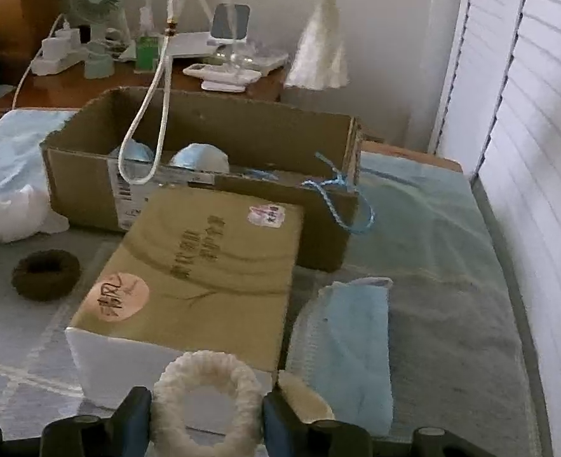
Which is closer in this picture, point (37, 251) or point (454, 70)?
point (37, 251)

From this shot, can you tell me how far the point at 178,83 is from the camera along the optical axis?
2.653 ft

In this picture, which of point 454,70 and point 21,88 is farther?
point 454,70

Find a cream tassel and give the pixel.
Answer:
[320,40]

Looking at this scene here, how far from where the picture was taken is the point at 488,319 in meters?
0.304

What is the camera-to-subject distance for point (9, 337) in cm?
25.2

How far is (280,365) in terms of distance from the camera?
24.4 cm

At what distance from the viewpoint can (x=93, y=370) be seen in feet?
0.666

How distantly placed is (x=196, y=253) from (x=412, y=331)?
0.144 meters

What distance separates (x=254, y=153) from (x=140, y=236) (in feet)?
0.657

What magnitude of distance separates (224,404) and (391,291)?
0.508ft

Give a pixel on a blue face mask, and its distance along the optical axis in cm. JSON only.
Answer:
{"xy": [352, 345], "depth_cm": 24.0}

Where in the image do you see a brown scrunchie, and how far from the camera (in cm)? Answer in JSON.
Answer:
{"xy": [47, 275], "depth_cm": 28.6}

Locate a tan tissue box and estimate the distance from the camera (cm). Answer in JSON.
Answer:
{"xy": [199, 275], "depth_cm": 22.7}

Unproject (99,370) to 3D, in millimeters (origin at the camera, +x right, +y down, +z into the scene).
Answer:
(-84, 65, 202)

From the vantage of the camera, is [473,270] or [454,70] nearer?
[473,270]

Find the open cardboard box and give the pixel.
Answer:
(199, 161)

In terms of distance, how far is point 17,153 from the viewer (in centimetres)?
44.7

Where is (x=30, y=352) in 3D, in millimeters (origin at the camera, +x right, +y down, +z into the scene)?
(-147, 71, 245)

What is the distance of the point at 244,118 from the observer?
1.359 ft

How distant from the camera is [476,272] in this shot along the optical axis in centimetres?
34.8

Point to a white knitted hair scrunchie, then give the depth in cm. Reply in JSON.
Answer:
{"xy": [206, 419], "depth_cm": 21.2}

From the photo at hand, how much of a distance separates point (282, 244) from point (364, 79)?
0.835 m
